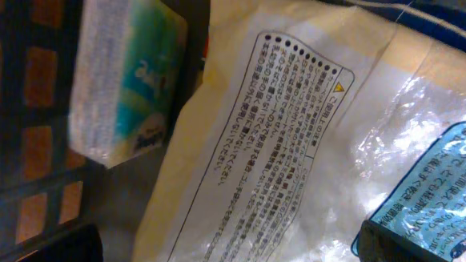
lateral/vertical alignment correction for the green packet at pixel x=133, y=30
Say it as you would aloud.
Left by two inches / up by three inches.
